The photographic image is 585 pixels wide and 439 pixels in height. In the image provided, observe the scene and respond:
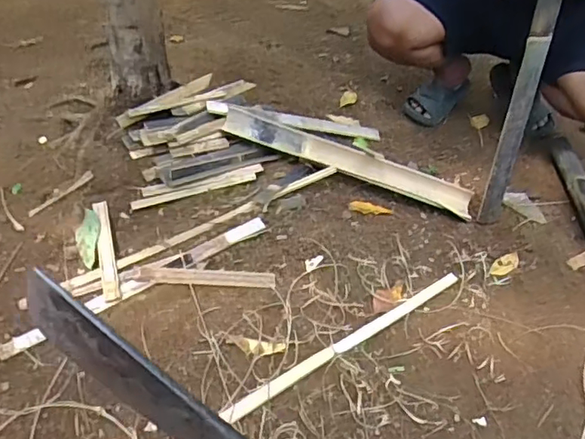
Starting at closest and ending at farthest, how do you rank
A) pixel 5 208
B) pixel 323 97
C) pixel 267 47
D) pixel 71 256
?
pixel 71 256 → pixel 5 208 → pixel 323 97 → pixel 267 47

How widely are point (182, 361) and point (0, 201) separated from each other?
1.892ft

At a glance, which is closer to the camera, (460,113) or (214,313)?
(214,313)

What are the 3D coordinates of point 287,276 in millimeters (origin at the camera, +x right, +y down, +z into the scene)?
(-9, 107, 1047)

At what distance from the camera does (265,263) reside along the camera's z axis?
1.061 metres

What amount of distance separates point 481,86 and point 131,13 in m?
1.134

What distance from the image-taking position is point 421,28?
52.00 inches

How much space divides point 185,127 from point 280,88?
46.5 centimetres

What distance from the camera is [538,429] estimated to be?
2.853 feet

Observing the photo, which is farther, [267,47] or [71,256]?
[267,47]

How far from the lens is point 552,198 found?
1391 millimetres

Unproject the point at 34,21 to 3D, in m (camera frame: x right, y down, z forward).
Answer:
(-0.940, -0.723, 2.096)

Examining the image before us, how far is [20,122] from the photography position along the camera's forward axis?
141.6 centimetres

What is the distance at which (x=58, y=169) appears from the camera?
1.236m

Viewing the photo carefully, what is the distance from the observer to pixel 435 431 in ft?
2.799

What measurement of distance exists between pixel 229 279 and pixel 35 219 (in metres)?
0.428

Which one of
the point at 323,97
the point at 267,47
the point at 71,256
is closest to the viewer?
the point at 71,256

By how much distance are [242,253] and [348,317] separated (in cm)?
23.5

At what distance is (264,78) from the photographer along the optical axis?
1.647 metres

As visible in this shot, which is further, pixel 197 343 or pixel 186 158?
pixel 186 158

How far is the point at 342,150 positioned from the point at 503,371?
23.43 inches

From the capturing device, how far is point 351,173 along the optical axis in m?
1.259

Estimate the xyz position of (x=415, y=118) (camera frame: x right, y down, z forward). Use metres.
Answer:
(0.365, -0.298, 1.624)
